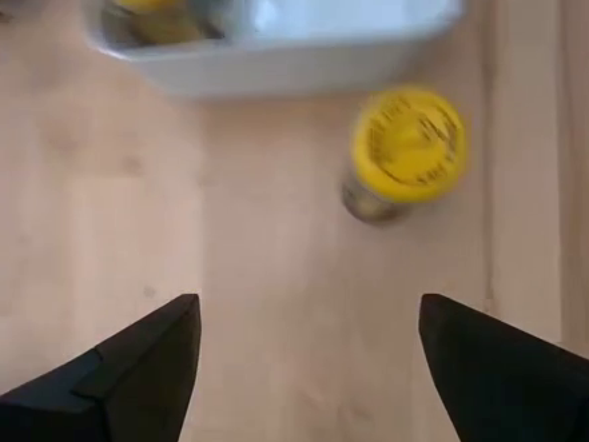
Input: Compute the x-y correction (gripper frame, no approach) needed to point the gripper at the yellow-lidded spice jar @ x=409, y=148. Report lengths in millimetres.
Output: Move the gripper 49 mm to the right and 31 mm up.
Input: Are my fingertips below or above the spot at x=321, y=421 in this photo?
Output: The fingertips appear above the spot at x=321, y=421 in the photo.
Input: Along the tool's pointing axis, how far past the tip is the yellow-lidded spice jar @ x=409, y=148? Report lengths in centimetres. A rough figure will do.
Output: I'd say 9 cm.
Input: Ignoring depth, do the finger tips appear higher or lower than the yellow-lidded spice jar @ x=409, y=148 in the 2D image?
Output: In the 2D image, the finger tips appear lower than the yellow-lidded spice jar @ x=409, y=148.
